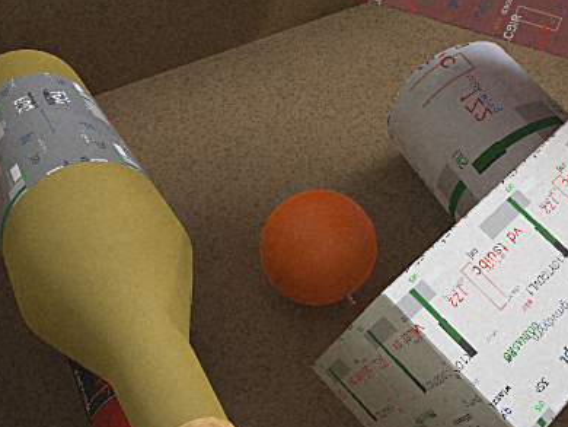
Question: Find the distance between the bottle at [104, 273] and the camera. (in cm) Answer in JSON.
Answer: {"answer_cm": 28.0}

Question: please estimate depth for the spot at pixel [131, 277]
(in cm) Answer in JSON.
Answer: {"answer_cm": 28.1}

Question: What distance is the box at [525, 289] from the camera at (cm)? Answer in JSON.
Answer: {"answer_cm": 26.1}

Question: Looking at this photo, what's the depth of the spot at pixel [255, 95] (cm)? Answer in JSON.
Answer: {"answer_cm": 54.7}

Question: I'm wondering how far the bottle at [104, 273] is from the box at [525, 289]. (in cm) Answer in JSON.
Answer: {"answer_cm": 14.8}

Question: Need depth of the spot at pixel [312, 225] from the camera. (in cm) Answer in JSON.
Answer: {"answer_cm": 40.2}

